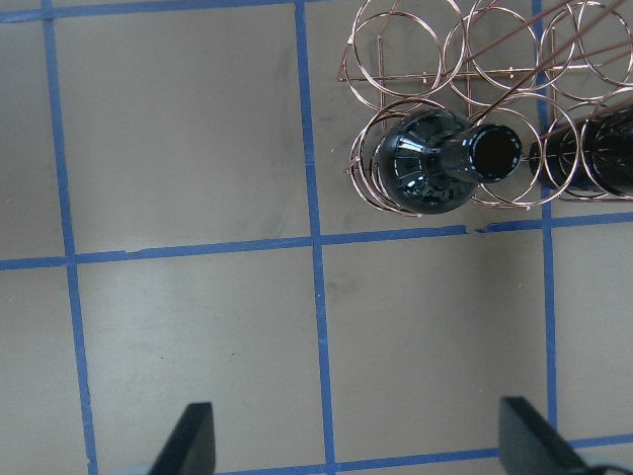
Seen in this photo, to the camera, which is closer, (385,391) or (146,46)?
(146,46)

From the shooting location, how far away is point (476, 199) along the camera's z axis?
44.5cm

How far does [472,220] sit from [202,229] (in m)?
0.27

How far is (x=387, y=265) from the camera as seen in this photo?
47.8 centimetres

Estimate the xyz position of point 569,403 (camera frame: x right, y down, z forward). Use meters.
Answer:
(0.270, 0.177, 0.495)

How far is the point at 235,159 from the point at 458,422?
0.36 m

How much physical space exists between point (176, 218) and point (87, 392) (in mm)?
201

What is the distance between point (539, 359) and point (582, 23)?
1.139 feet

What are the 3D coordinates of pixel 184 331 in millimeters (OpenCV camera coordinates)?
(-134, 96, 478)

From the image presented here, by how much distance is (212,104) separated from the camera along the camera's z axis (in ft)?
1.51

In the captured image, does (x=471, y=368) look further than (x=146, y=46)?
Yes

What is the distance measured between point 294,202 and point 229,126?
9.8 centimetres

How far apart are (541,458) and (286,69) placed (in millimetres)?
418

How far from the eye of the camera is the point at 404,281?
480 millimetres

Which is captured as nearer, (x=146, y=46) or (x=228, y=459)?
(x=146, y=46)

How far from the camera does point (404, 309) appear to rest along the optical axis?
48.2 cm

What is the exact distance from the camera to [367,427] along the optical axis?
19.31 inches

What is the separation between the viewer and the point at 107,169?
18.23 inches

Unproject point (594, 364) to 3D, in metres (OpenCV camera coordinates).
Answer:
(0.294, 0.134, 0.492)

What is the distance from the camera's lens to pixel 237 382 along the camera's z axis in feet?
1.58

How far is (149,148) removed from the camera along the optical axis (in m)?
0.46
